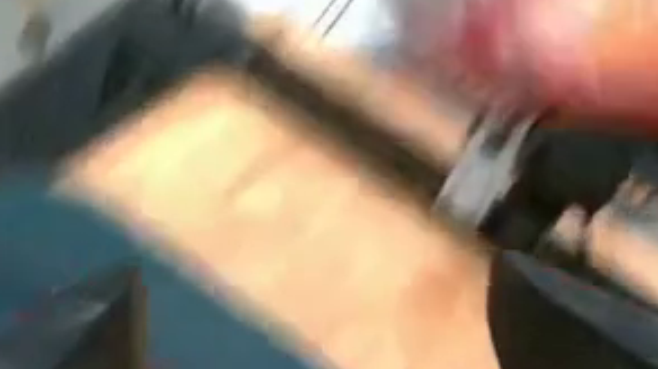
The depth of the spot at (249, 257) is 63.4 centimeters.
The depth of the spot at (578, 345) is 8.5 centimeters.
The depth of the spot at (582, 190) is 69.8 centimeters.
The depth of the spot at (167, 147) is 68.4 centimeters.
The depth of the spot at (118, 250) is 46.3 centimeters.
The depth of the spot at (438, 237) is 75.2 centimeters.
